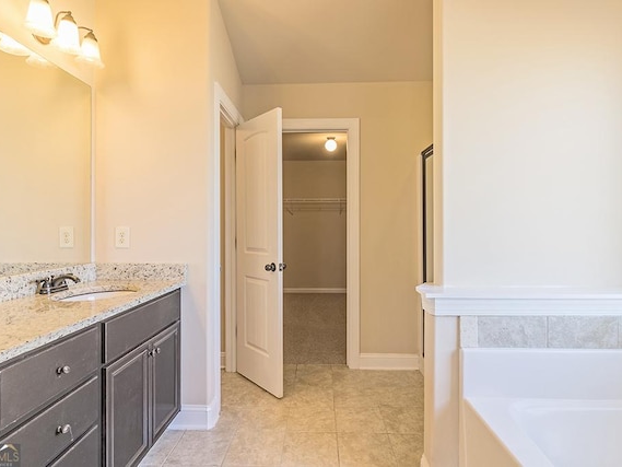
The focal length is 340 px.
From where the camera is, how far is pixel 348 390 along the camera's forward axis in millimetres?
2557

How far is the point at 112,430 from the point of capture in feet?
4.55

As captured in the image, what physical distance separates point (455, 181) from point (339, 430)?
1.56 meters

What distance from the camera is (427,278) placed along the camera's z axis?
8.86 ft

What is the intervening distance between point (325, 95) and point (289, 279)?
4.20 meters

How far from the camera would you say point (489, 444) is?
4.16ft

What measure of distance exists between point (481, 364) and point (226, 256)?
201 cm

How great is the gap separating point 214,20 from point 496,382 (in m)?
2.55

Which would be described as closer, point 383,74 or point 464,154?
point 464,154

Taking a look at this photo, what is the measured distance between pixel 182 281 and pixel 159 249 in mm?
247

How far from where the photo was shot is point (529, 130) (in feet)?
5.41

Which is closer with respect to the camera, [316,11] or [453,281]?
[453,281]

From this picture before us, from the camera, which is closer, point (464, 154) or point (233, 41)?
point (464, 154)

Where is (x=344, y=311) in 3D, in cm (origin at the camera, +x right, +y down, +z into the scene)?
(50, 117, 518)

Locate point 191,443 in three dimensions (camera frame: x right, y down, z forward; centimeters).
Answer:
(-67, 117, 190)

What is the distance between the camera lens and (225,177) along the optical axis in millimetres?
2832

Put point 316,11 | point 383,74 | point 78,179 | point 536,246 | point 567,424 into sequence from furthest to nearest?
1. point 383,74
2. point 316,11
3. point 78,179
4. point 536,246
5. point 567,424

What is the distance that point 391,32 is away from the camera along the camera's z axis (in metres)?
2.53

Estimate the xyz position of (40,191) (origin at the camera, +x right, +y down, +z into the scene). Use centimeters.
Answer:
(-141, -22, 175)

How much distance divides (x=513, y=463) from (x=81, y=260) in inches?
87.6

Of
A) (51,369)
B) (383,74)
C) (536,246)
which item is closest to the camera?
(51,369)

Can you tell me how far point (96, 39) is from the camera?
1945mm

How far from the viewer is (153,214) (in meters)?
2.05
